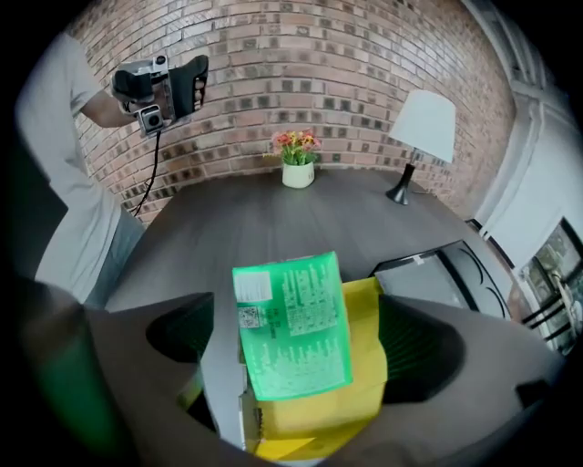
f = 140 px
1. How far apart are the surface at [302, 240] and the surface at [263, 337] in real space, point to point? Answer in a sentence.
From the surface at [302, 240] to the surface at [263, 337] it is 22.0 cm.
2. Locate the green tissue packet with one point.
[297, 325]
